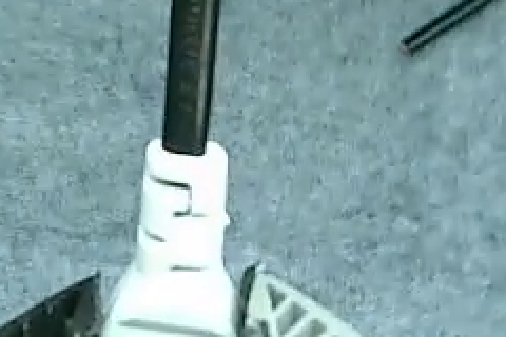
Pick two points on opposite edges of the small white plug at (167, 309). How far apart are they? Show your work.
Actual size ~ 1.5 cm
Endpoints: (110, 307), (234, 312)
Size in pixels = sqrt((234 - 110)**2 + (312 - 307)**2) = 124 px
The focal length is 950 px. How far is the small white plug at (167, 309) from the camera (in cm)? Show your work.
Distance from the camera = focal length * actual size / size in pixels = 950 * 1.5 / 124 = 11.5 cm
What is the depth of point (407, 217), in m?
0.227
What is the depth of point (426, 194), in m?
0.225
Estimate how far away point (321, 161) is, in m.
0.227
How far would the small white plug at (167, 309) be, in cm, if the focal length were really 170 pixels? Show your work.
Distance from the camera = focal length * actual size / size in pixels = 170 * 1.5 / 124 = 2.1 cm
